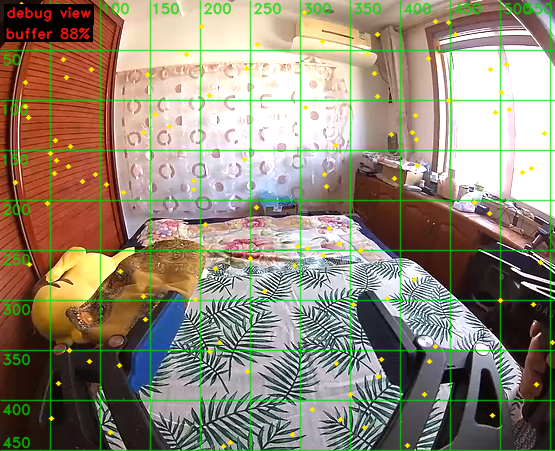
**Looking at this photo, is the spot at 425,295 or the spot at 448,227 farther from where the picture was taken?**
spot at 448,227

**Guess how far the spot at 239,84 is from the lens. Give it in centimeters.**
176.2

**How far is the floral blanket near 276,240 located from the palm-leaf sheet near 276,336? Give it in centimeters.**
97.0

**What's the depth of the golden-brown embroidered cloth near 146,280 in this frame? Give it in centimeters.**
35.0

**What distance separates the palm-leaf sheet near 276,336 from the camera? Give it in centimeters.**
31.9

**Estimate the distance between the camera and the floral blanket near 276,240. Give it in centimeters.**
128.6

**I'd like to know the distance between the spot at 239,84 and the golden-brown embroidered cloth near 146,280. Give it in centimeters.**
197.3

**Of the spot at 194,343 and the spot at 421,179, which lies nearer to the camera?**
spot at 194,343

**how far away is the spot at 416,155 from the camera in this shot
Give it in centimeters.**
185.0

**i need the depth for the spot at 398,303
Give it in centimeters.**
38.2

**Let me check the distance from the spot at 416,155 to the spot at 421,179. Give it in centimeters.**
36.4

